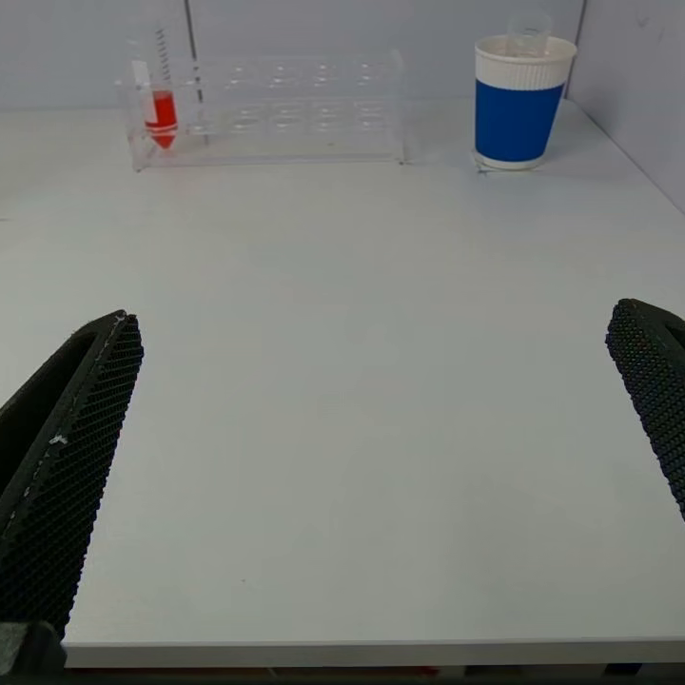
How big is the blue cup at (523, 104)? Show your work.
True span ≈ 8.8 cm
Endpoints: (521, 168), (525, 56)
Span in pixels = √((525 - 521)² + (168 - 56)²) = 112 px
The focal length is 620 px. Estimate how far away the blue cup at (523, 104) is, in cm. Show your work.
Depth = focal length × true span / span in pixels = 620 × 8.8 / 112 = 48.7 cm
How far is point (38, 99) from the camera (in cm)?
67.9
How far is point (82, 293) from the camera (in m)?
0.394
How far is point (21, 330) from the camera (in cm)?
36.4
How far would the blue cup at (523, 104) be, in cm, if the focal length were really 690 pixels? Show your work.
Depth = focal length × true span / span in pixels = 690 × 8.8 / 112 = 54.2 cm
